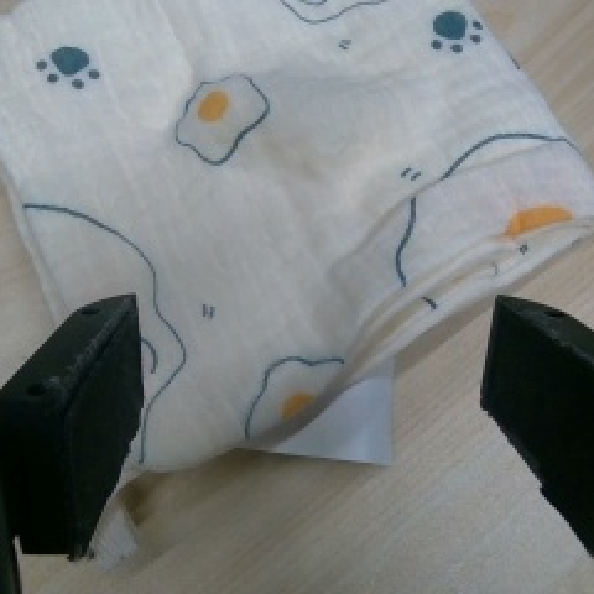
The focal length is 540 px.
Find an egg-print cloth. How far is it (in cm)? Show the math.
Position in the image: (295, 167)
Endpoints: (35, 263), (521, 72)
Size in the image = √((521 − 35)² + (263 − 72)²) = 522 px
Actual size ≈ 15.4 cm
Distance from the camera = focal length × actual size ÷ size in the image = 540 × 15.4 ÷ 522 = 15.9 cm
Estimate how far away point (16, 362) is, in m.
0.151
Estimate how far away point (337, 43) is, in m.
0.167
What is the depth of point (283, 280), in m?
0.145
